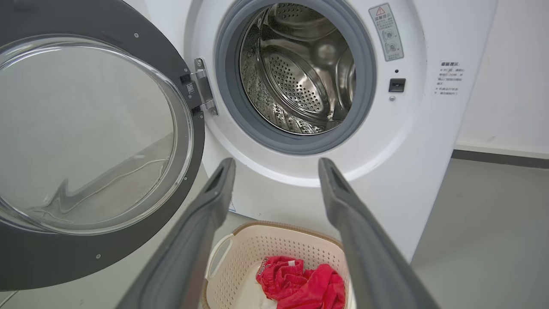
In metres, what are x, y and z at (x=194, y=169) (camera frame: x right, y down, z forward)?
(-0.195, 0.042, 0.532)

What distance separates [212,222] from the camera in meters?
0.085

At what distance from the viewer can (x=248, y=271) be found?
23.71 inches

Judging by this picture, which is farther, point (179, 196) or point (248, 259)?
point (248, 259)

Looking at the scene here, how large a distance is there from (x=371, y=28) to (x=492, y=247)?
694 mm

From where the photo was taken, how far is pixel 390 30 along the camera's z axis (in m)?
0.314

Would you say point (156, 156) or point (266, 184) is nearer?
point (156, 156)

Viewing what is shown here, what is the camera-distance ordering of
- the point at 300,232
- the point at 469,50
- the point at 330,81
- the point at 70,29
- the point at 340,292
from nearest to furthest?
the point at 469,50 → the point at 70,29 → the point at 340,292 → the point at 300,232 → the point at 330,81

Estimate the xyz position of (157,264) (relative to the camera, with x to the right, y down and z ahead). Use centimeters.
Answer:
(-3.4, 3.3, 6.2)

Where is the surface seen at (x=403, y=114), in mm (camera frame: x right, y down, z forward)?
(227, -66, 365)

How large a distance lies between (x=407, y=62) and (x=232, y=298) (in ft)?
2.094

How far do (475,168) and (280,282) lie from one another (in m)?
0.889

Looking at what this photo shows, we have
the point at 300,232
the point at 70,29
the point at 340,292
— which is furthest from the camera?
the point at 300,232

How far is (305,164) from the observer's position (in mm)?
526

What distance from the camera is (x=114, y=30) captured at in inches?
14.35

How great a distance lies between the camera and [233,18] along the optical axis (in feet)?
1.362

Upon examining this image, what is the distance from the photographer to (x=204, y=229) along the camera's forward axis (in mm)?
80

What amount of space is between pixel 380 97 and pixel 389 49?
0.078m

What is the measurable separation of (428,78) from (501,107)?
73.8 cm

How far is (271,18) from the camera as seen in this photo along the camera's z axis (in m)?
0.746

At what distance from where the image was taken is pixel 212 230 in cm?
8.4

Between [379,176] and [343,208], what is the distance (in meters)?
0.395

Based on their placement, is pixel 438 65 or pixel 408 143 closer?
pixel 438 65
